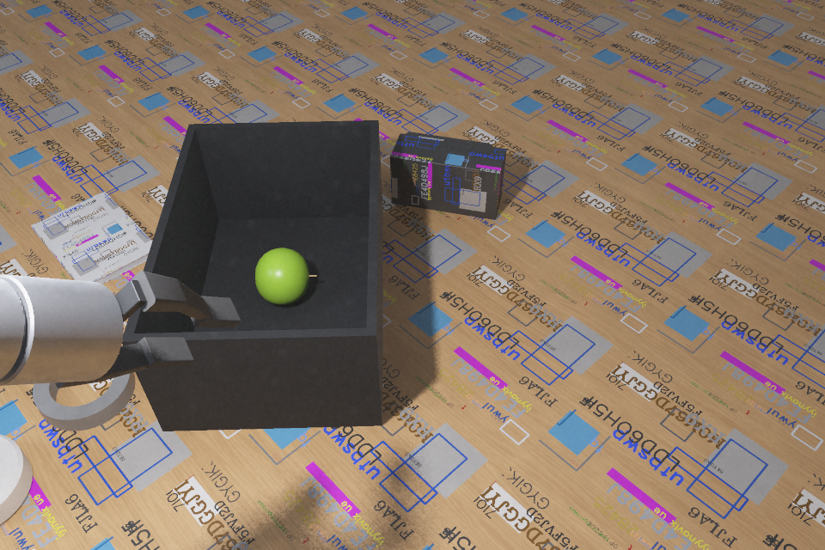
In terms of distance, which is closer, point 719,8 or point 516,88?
point 516,88

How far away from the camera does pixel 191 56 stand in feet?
4.82

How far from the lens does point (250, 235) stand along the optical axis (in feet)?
3.63

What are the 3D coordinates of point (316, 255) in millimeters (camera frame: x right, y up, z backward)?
(-139, 28, -1076)

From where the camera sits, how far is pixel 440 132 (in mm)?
1287

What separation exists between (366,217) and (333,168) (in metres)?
0.10

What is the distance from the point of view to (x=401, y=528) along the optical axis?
2.606 ft

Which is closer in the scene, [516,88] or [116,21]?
[516,88]

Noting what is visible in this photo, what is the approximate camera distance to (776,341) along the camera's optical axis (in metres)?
0.97

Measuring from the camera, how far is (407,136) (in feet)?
3.70

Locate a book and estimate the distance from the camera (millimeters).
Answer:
(94, 240), 1089 millimeters

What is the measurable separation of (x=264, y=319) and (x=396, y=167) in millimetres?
302

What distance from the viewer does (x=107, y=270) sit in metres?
1.05

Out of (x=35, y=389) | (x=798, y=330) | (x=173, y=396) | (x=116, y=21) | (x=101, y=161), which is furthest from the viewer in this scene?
(x=116, y=21)

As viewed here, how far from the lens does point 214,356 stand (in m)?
0.78

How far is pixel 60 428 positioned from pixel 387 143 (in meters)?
0.67

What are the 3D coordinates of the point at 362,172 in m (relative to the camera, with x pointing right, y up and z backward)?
(-0.073, 0.148, -1.073)

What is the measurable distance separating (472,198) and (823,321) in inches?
19.93
